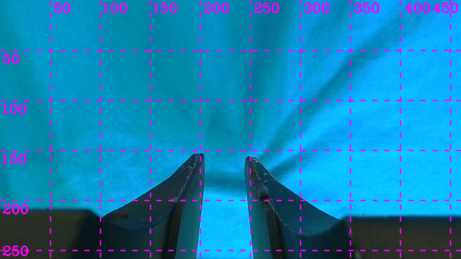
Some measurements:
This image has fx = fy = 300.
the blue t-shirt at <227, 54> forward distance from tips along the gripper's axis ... 26 mm
